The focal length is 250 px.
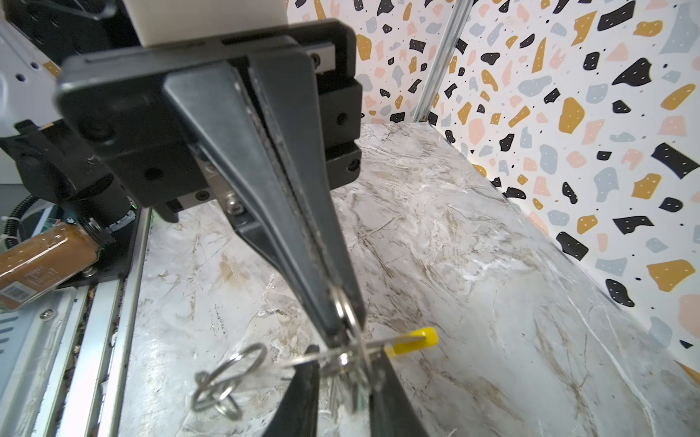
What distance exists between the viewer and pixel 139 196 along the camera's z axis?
0.095m

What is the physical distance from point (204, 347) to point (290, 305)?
10.3 cm

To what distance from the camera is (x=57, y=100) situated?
6.3 cm

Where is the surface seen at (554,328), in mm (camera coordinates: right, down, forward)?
(323, 162, 375)

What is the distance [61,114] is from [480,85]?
0.776m

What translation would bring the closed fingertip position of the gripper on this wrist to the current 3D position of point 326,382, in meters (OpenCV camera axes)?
(-0.019, 0.126, 0.183)

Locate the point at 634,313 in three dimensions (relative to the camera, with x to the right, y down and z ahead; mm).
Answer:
(515, 163, 434)

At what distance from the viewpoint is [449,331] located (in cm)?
34.2

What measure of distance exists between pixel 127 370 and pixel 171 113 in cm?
31.0

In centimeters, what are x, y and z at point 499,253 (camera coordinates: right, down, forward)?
(29.2, 6.6, 46.0)

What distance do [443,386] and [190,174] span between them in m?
0.339

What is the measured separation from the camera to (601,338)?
1.242 ft

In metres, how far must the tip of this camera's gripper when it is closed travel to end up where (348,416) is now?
0.224

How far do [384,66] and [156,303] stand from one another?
28.07 inches

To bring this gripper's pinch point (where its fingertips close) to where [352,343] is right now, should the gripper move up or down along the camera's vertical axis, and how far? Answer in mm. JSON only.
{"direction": "up", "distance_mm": 23}

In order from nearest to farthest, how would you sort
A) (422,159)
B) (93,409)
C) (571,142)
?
1. (93,409)
2. (571,142)
3. (422,159)

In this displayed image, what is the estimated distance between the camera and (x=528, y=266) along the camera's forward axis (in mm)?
450

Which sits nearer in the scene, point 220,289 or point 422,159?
point 220,289

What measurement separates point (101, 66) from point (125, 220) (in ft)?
1.234

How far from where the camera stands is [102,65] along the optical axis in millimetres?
70

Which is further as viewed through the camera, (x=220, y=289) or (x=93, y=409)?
(x=220, y=289)

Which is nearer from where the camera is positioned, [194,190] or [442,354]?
[194,190]

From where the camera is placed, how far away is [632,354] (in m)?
0.370

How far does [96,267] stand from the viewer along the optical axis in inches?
12.15

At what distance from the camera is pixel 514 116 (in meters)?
0.574

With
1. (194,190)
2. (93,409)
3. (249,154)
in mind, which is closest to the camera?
(249,154)

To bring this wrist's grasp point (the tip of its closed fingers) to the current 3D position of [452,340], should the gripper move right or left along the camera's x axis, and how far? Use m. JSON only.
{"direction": "right", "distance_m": 0.149}
